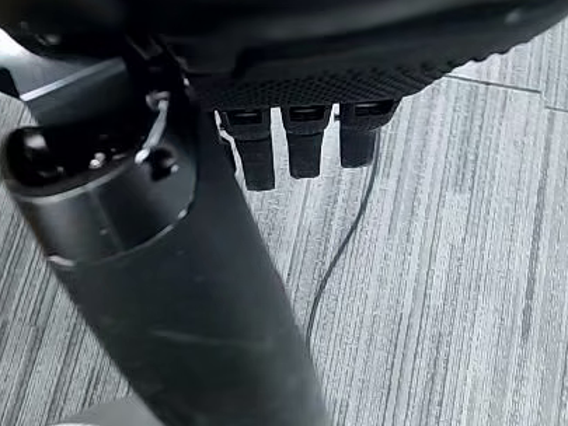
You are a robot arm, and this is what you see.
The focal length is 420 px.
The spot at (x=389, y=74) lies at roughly 6.3 cm from the camera.
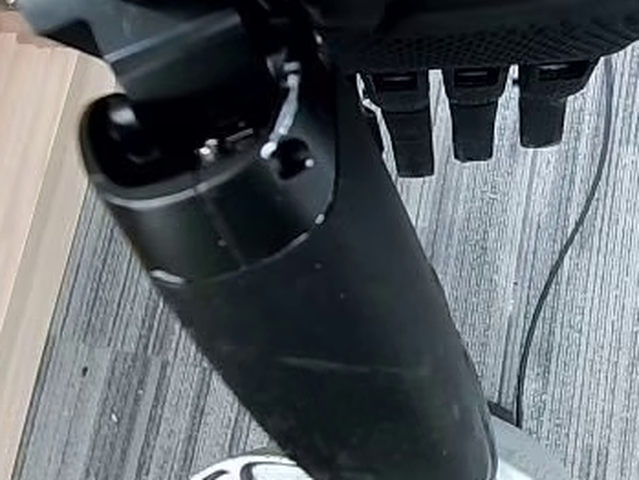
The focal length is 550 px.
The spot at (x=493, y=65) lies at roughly 6.8 cm from the camera.
